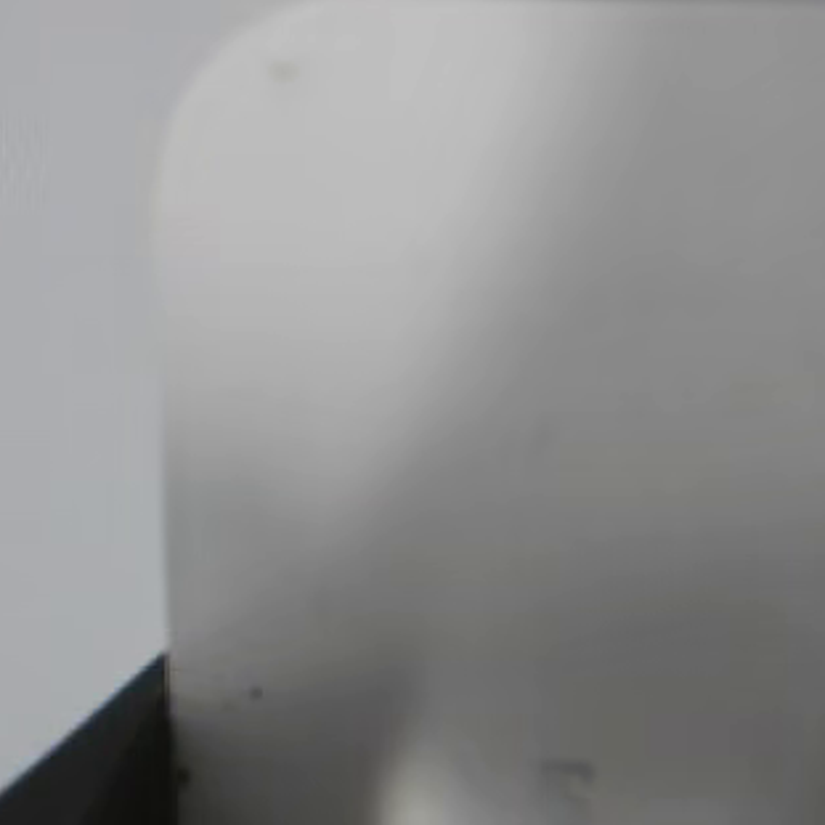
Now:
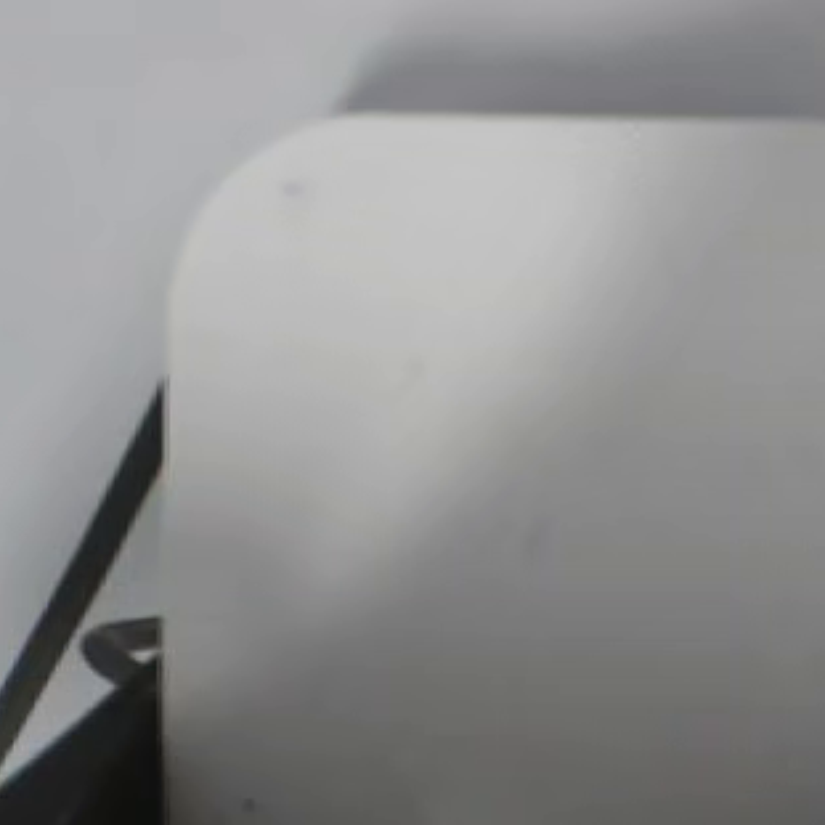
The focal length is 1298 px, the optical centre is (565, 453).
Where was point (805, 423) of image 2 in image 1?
out of view
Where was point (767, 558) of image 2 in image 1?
out of view
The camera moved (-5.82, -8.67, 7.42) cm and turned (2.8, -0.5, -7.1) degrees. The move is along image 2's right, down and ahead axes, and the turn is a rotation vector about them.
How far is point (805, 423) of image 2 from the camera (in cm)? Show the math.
Same point in image 1: out of view, so can't triangulate
Depth by eye ≈ 9.5 cm
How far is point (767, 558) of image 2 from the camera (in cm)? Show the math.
Same point in image 1: out of view, so can't triangulate
Depth by eye ≈ 9.5 cm
